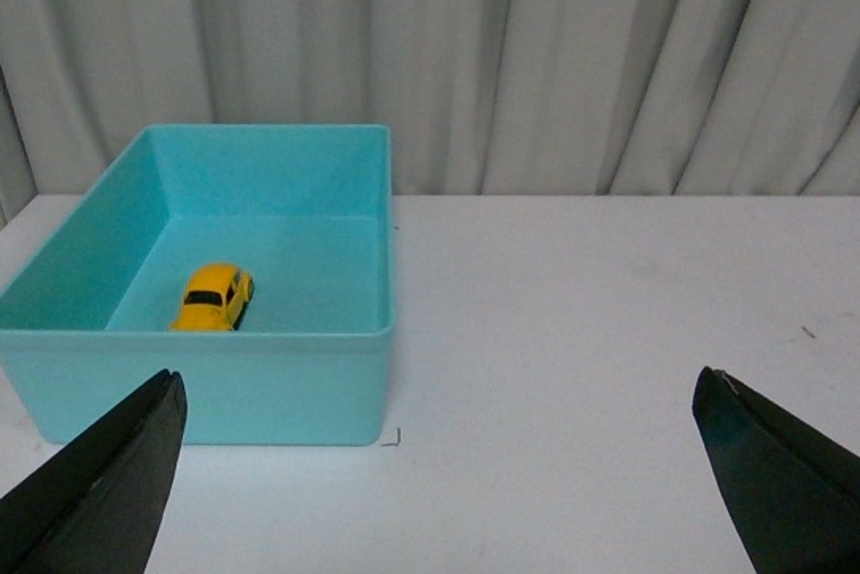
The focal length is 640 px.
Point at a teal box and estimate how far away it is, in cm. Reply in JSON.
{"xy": [220, 209], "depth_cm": 64.3}
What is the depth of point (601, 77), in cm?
61.2
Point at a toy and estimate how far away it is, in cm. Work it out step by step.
Position in the image: (220, 288)
Edge pixels: (185, 289), (242, 312)
Apparent size = sqrt((242 - 185)**2 + (312 - 289)**2) = 61 px
Real size ~ 4.8 cm
Distance = focal length * real size / apparent size = 640 * 4.8 / 61 = 50.4 cm
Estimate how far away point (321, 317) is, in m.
0.51
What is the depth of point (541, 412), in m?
0.44
